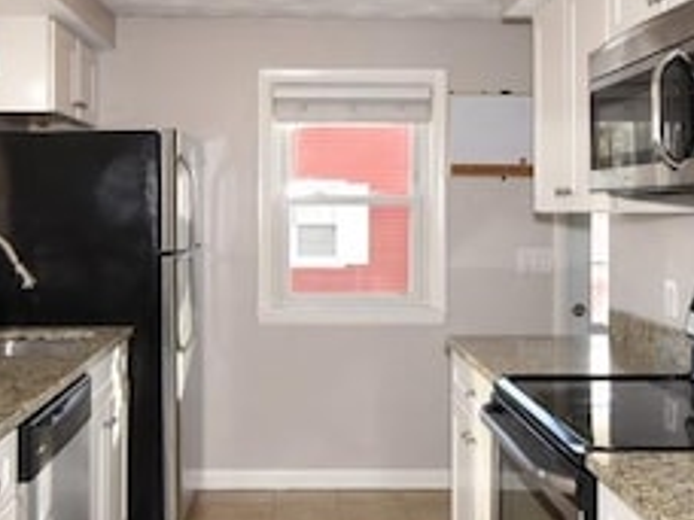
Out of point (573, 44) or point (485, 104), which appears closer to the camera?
point (573, 44)

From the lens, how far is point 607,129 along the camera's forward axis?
8.67 feet

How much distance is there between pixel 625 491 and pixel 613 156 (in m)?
1.15

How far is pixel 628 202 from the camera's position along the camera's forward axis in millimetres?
2820

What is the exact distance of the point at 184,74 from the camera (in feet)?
15.0

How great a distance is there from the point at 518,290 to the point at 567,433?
274 cm

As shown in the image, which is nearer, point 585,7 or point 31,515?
point 31,515

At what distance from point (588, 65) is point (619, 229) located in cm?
85

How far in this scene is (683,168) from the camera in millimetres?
2146

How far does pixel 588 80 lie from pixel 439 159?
1816 mm

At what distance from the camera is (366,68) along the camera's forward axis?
464cm

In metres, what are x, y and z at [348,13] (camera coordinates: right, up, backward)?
(0.00, 1.16, -4.46)

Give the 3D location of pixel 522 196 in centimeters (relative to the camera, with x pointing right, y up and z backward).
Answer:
(85, 32, -473)

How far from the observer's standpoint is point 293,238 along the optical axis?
15.6 ft

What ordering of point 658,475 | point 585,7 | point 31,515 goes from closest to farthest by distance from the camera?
point 658,475 → point 31,515 → point 585,7

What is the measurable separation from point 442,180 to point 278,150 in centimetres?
81

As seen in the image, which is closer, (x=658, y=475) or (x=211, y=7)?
(x=658, y=475)

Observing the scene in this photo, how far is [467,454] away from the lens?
324 cm

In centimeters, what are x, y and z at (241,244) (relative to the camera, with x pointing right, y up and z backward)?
(-51, 8, -465)

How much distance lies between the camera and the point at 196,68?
15.0 feet

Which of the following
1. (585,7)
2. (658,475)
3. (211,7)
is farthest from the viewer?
(211,7)

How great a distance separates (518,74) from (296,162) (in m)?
1.16

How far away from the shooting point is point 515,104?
470 centimetres
